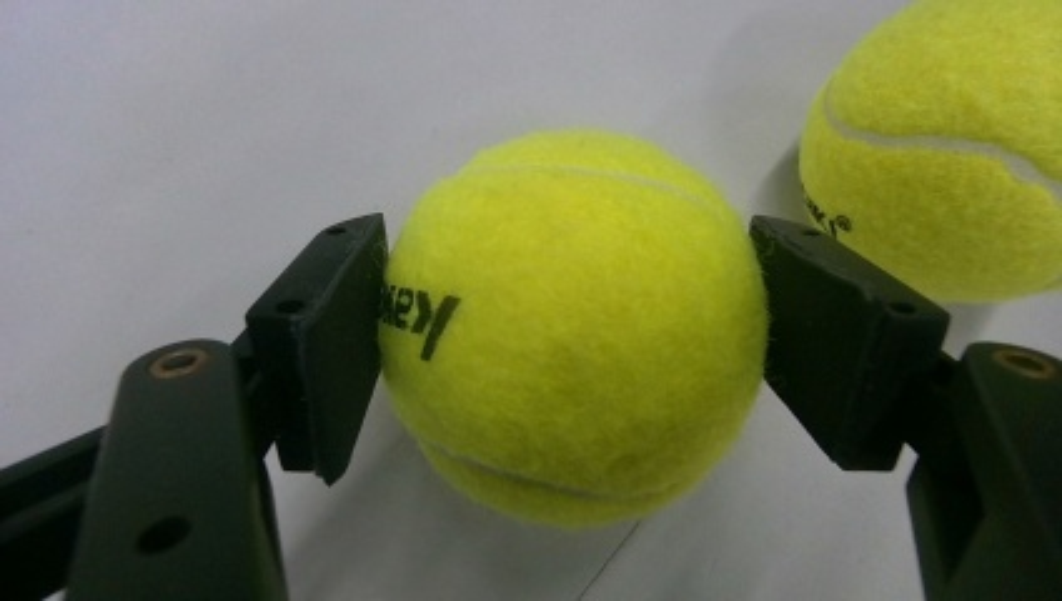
Measured across, the tennis ball at (572, 316) comes to 6.5 cm.
